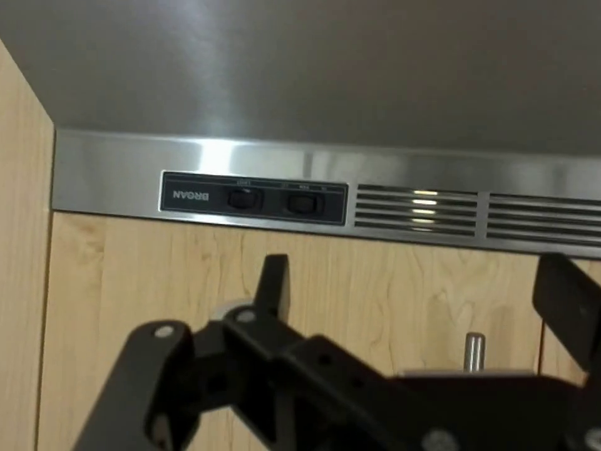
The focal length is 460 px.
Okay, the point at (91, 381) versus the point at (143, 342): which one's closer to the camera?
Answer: point at (143, 342)
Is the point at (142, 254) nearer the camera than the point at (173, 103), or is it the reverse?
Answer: point at (173, 103)
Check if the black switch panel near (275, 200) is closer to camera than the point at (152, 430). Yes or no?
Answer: No.
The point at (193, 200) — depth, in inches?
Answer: 13.9
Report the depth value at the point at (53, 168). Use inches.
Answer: 15.2
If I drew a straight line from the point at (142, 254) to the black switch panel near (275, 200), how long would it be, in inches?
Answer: 4.6
